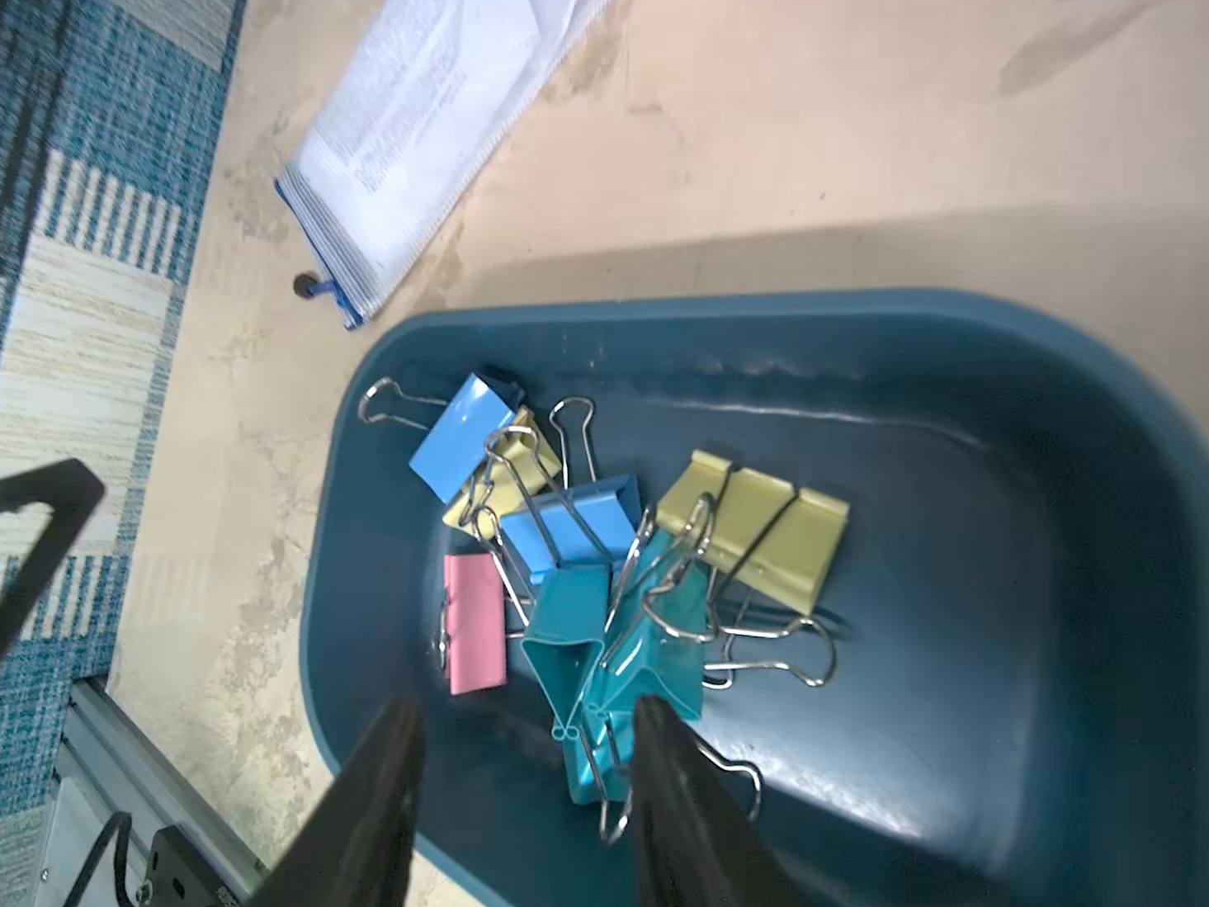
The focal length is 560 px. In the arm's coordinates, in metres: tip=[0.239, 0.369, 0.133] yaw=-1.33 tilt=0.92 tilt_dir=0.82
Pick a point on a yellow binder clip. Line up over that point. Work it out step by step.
Yellow binder clip: at (779, 526)
Where the gripper would land: (705, 670)
Gap right in the picture ≈ 0.021 m
Gap up in the picture ≈ 0.039 m
Picture right, in the arm's axes = (cos(yaw), sin(yaw)) = (cos(-1.33), sin(-1.33)) = (0.238, -0.971)
Picture up, in the arm's axes = (-sin(yaw), cos(yaw)) = (0.971, 0.238)
Move = gap right × picture right + gap up × picture up = 0.021 × (0.238, -0.971) + 0.039 × (0.971, 0.238) = (0.043, -0.011) m
Goal = tip + move = (0.239, 0.369) + (0.043, -0.011) = (0.282, 0.358) m
Length of the move = √(0.043² + (-0.011)²) = 0.044 m
Already lined up (within 0.02 m)? 0.044 ≥ 0.02, so no
